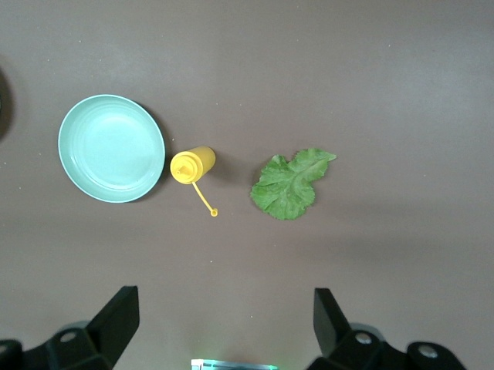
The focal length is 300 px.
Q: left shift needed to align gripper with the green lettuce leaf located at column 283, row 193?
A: no
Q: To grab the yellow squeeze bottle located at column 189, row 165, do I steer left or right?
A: left
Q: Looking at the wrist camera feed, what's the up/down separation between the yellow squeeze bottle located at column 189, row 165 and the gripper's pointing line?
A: up: 59 millimetres
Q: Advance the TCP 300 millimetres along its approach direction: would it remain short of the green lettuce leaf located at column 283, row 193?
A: yes
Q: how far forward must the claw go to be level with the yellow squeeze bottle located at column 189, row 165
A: 261 millimetres
